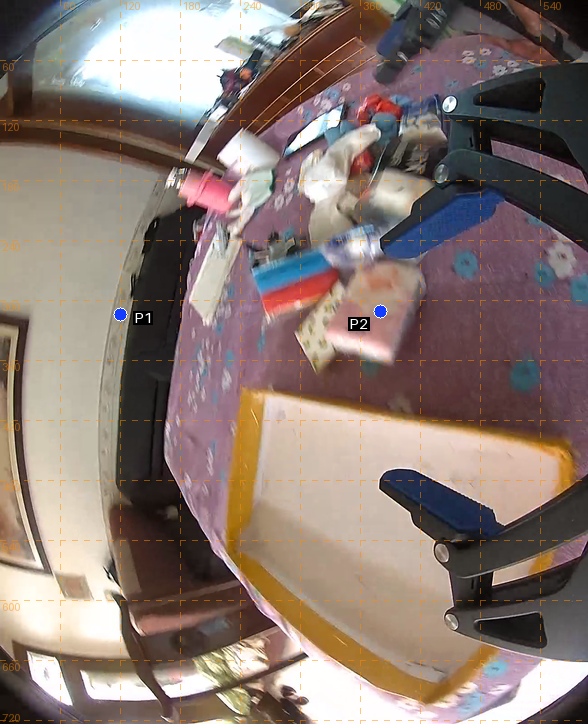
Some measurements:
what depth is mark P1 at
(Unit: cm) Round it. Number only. 143
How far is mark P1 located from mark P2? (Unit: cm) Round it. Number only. 173
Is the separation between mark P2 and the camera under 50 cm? Yes
